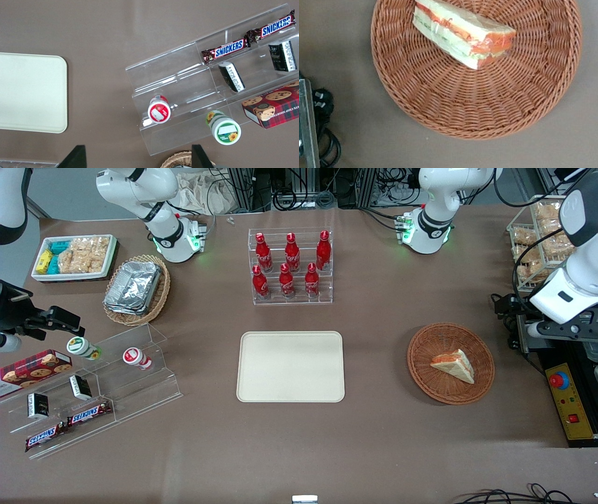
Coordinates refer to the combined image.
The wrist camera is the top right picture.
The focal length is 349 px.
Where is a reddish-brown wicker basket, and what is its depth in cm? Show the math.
Pixel: (535, 90)
Edge pixels: (371, 35), (581, 35)
Size in the image = 581 − 371 = 210 px
True size ≈ 28.9 cm
Distance = focal length × true size ÷ size in the image = 349 × 28.9 ÷ 210 = 48.0 cm
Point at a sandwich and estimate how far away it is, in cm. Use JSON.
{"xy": [461, 30], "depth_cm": 42.4}
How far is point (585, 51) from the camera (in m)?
0.53
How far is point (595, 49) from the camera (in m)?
0.53
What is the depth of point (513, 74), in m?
0.53
